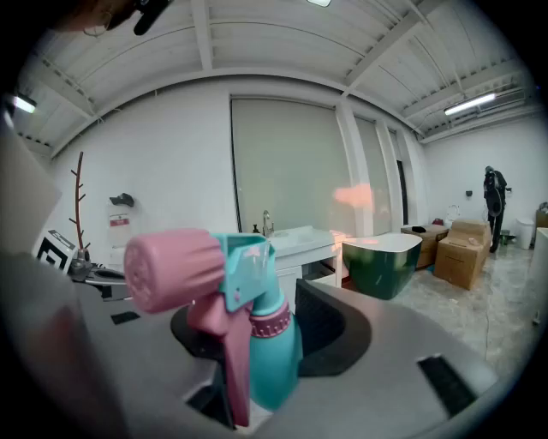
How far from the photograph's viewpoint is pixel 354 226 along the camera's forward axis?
5.617 ft

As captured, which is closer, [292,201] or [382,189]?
[292,201]

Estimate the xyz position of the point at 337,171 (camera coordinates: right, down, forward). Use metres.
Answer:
(0.897, -0.646, 1.675)

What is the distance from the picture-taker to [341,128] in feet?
5.530

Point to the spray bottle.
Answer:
[272,355]

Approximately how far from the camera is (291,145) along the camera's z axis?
4.949 ft

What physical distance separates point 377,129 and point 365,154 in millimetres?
920

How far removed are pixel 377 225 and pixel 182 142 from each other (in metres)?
2.938

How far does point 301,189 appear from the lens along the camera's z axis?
1.521m

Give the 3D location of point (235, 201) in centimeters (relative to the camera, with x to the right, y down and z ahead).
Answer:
(-41.0, -16.4, 132.8)

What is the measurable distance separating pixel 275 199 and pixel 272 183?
7.42 inches

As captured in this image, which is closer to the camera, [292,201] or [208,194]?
[208,194]

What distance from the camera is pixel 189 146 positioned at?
3.526ft

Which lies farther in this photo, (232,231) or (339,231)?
(339,231)

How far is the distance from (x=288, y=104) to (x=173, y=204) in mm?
1980

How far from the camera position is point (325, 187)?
5.284 ft

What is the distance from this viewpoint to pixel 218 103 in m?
1.139

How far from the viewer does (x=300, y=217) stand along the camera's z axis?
1508 mm
